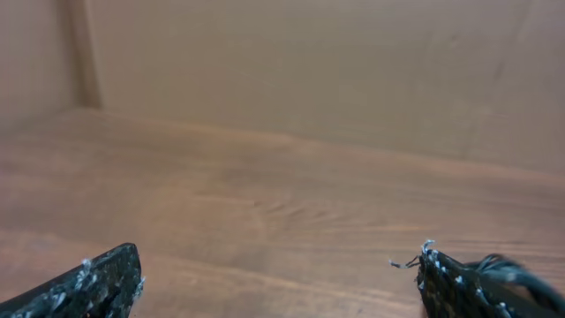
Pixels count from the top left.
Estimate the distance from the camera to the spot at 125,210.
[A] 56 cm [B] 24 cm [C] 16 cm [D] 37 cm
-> D
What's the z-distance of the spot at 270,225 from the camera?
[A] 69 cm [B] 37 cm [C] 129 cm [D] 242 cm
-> B
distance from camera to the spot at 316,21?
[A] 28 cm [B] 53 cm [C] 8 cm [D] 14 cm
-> B
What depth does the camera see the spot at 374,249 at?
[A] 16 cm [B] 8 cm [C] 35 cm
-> C
